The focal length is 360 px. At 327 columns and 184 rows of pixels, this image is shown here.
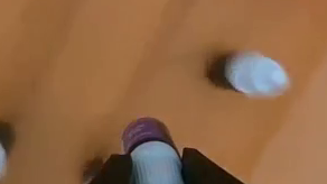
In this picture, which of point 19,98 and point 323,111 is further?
point 323,111

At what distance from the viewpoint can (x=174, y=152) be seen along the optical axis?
0.321 ft

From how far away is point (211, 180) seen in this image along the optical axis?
8.4cm

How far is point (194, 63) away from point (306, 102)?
0.066 m

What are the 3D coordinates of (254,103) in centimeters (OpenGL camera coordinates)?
(4.6, -0.6, -19.2)

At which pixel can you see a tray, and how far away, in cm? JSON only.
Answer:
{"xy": [47, 136], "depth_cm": 16.9}

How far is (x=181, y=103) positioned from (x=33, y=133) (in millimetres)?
74

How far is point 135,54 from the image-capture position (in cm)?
17.3

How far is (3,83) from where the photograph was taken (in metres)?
0.160

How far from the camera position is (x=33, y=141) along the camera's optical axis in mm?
167

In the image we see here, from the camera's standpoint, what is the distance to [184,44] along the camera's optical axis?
0.584 ft

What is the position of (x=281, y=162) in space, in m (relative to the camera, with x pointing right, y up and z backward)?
(0.063, -0.038, -0.202)

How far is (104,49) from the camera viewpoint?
169 mm

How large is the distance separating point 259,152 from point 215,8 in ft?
0.260

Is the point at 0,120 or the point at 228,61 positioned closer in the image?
the point at 0,120

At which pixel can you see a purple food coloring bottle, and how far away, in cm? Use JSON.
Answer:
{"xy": [149, 136], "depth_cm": 10.5}

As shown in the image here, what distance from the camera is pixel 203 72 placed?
7.19 inches

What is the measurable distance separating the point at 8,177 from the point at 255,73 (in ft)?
0.405
